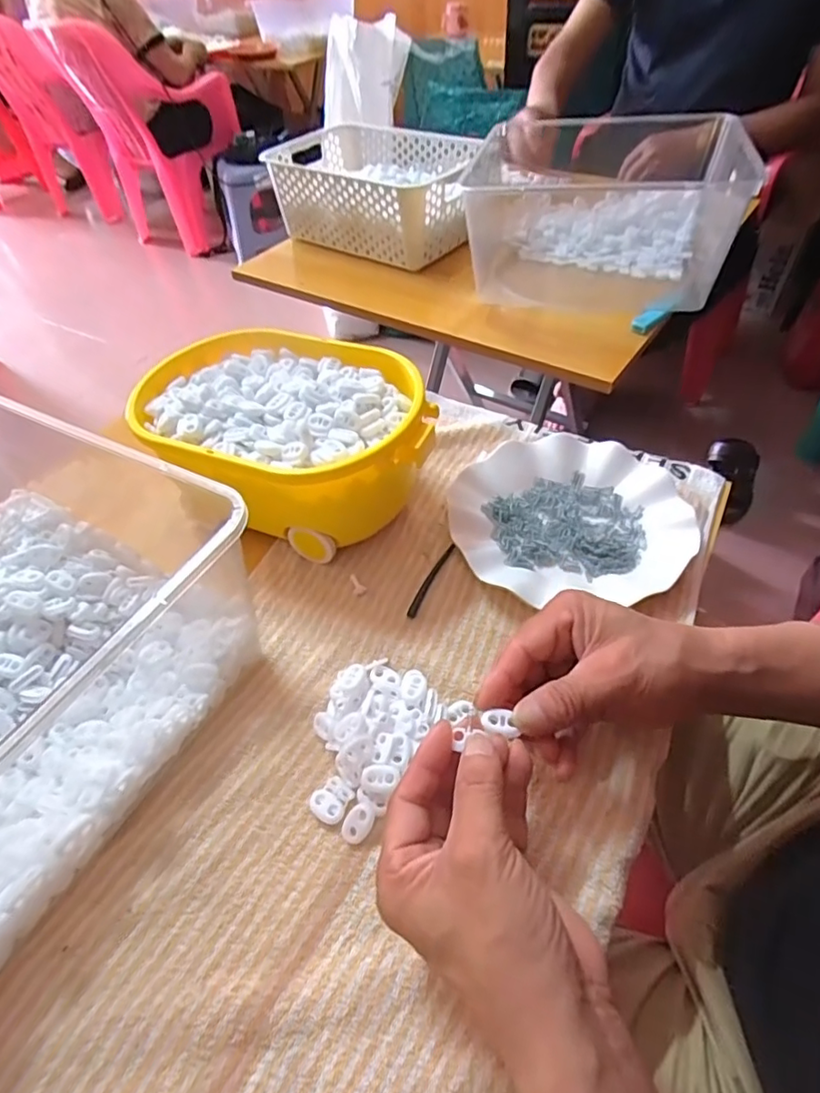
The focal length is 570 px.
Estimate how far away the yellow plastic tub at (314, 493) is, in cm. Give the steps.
Opposite edges: (126, 404), (428, 456)
Real size ~ 25.7 cm
Size in pixels = sqrt((428 - 126)**2 + (456 - 404)**2) = 306 px
Depth = focal length * real size / size in pixels = 570 * 25.7 / 306 = 47.9 cm
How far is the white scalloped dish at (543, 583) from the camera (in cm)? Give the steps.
Opposite edges: (448, 522), (698, 522)
Real size ~ 20.4 cm
Size in pixels = 698 - 448 = 250 px
Depth = focal length * real size / size in pixels = 570 * 20.4 / 250 = 46.5 cm
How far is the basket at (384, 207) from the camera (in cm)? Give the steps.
Opposite edges: (270, 182), (463, 208)
Real size ~ 29.4 cm
Size in pixels = sqrt((463 - 270)**2 + (208 - 182)**2) = 195 px
Depth = focal length * real size / size in pixels = 570 * 29.4 / 195 = 85.9 cm
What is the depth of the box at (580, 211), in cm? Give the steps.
Opposite edges: (460, 181), (763, 179)
Real size ~ 38.7 cm
Size in pixels = sqrt((763 - 460)**2 + (181 - 179)**2) = 303 px
Depth = focal length * real size / size in pixels = 570 * 38.7 / 303 = 72.8 cm
